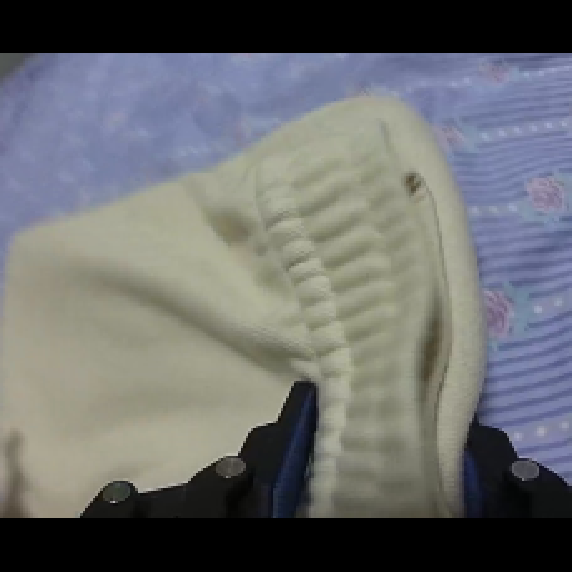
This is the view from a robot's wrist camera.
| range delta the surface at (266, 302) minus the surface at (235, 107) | -15.0 cm. |
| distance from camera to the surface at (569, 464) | 10.6 cm. |
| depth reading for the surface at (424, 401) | 9.2 cm. |
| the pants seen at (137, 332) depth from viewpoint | 14.5 cm. |
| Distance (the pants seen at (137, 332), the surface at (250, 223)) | 6.3 cm. |
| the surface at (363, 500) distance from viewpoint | 8.6 cm. |
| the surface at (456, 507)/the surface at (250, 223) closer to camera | The surface at (456, 507). |
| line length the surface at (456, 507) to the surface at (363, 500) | 2.3 cm. |
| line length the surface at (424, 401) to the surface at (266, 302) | 5.3 cm. |
